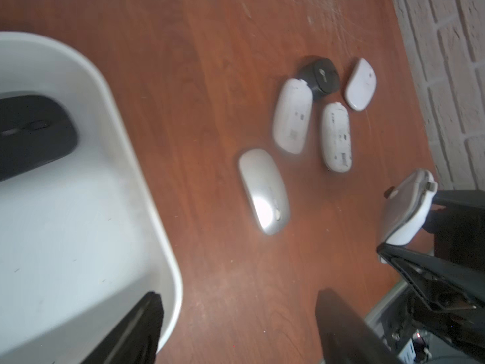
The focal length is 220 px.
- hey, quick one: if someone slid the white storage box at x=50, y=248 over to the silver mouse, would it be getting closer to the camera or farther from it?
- Farther.
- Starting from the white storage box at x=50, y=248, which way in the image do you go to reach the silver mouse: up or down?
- Up.
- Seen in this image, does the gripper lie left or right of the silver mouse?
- Left.
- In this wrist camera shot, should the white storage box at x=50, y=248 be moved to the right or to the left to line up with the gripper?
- Right.
